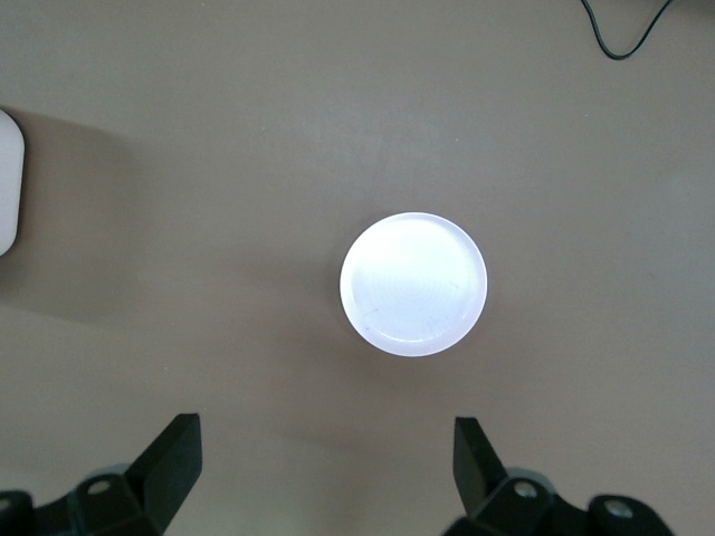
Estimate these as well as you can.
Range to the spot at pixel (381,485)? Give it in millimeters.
610 mm
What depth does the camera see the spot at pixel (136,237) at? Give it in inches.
22.3 in
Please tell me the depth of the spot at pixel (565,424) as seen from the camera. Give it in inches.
23.1 in
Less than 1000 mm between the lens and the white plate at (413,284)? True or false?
True
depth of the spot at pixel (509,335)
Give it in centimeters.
57.0 cm
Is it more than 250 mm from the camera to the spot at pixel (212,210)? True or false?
True
